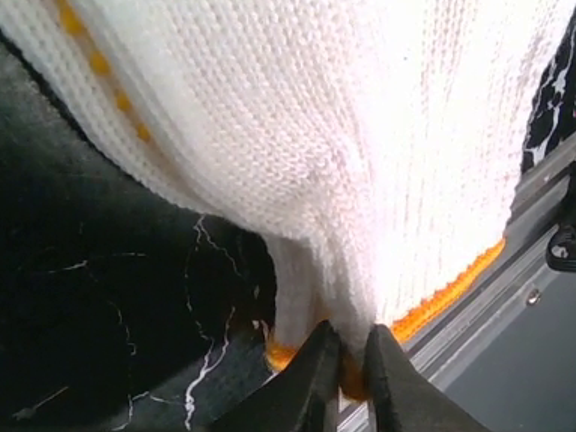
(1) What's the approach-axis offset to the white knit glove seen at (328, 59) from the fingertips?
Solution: 0.8 centimeters
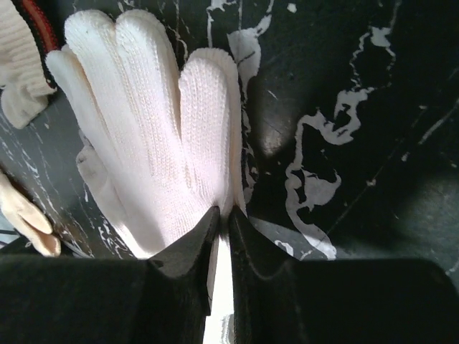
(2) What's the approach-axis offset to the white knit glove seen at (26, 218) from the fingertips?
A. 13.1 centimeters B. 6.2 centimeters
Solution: A
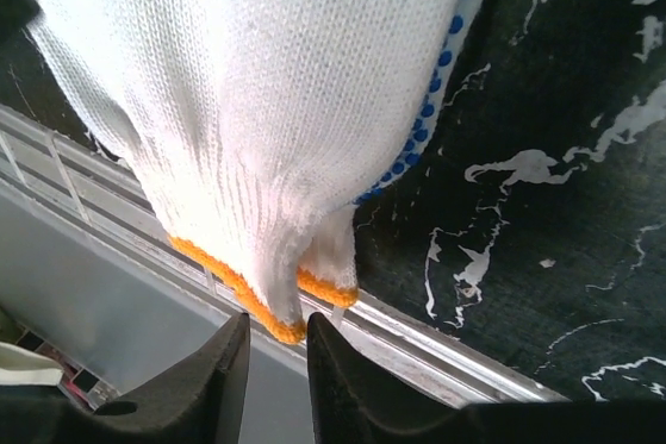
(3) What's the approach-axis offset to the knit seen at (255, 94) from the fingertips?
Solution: 1.6 centimeters
